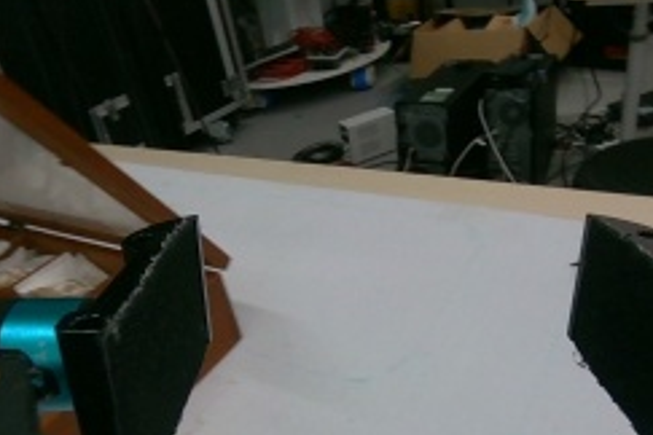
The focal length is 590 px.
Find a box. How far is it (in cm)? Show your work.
Pixel: (479, 36)
Edge pixels: (411, 47), (570, 25)
Size in the image = sqrt((570 - 411)^2 + (47 - 25)^2) = 161 px
Actual size: about 68.9 cm
Depth = focal length * actual size / size in the image = 590 * 68.9 / 161 = 252.5 cm
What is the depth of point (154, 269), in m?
0.088
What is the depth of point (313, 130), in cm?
260.6
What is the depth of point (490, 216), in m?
0.442
